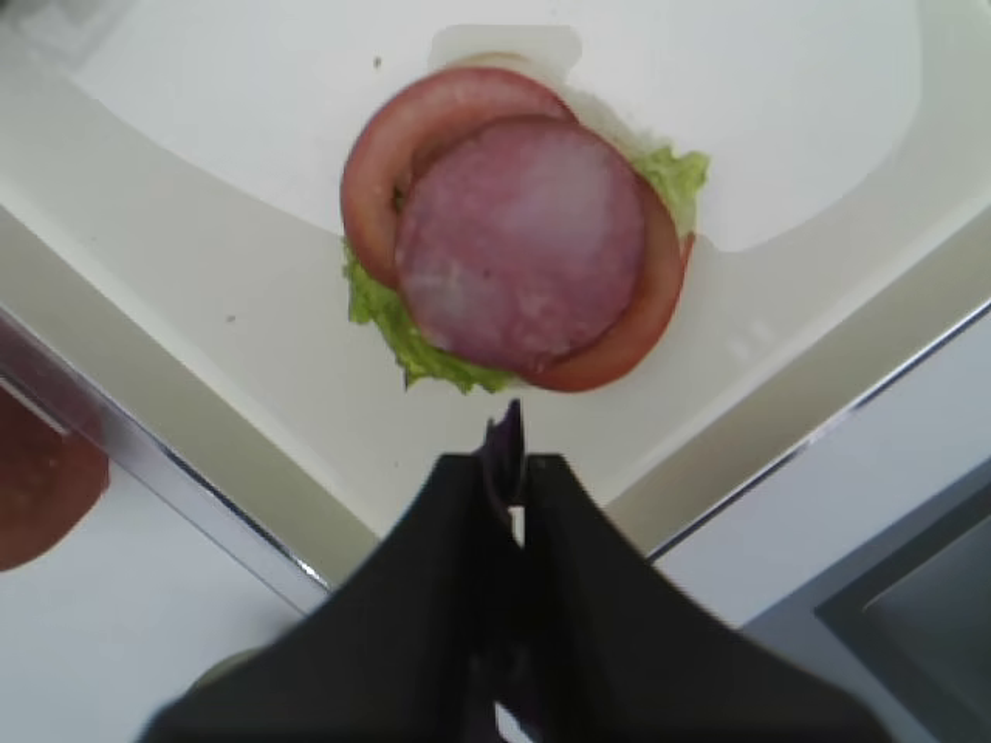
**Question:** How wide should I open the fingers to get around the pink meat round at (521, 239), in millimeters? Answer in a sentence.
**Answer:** The breadth of the pink meat round at (521, 239) is about 59 mm.

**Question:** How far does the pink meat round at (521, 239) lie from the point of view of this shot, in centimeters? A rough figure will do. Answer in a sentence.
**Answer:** The pink meat round at (521, 239) appears at a camera distance of 18 cm.

